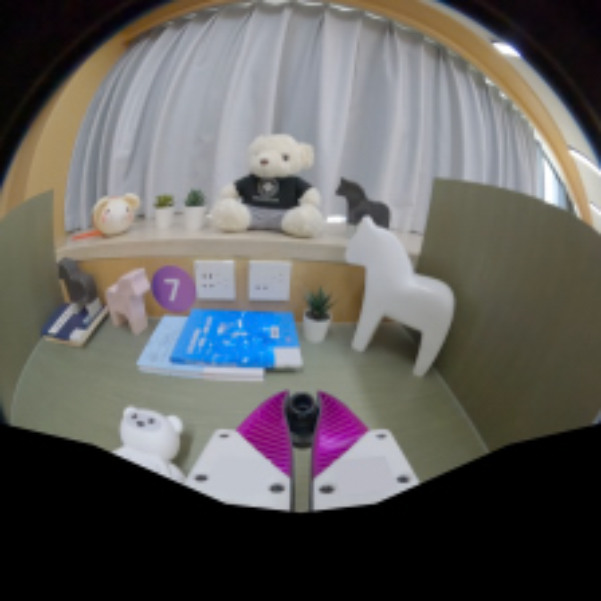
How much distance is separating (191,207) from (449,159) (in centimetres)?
115.3

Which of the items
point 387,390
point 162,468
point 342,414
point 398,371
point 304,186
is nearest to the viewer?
point 342,414

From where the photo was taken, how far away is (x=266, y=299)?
0.508m

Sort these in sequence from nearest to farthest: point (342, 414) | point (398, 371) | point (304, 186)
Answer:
point (342, 414) < point (398, 371) < point (304, 186)

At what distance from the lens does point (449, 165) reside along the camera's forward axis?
83.4 cm

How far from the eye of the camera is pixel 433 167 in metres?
0.887

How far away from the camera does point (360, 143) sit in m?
0.784

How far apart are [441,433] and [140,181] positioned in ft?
3.994

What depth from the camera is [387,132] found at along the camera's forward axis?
0.728 metres

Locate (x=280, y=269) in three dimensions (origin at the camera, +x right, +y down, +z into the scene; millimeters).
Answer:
(-42, -62, 480)

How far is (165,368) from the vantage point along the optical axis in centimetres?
35.3

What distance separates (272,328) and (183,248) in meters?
0.252

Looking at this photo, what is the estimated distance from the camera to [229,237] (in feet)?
1.479

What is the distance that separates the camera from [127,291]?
377 mm

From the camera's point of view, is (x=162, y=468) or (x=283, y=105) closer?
(x=162, y=468)

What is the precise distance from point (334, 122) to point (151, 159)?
0.679 m

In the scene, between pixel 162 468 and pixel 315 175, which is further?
pixel 315 175

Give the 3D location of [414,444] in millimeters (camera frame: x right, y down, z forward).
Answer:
(175, 223, 278)

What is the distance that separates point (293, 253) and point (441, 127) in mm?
1083

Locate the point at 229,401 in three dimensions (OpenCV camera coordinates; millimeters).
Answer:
(-113, 160, 335)

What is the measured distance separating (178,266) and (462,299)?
1.907 ft

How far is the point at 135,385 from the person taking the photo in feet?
1.036

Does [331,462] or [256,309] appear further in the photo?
[256,309]
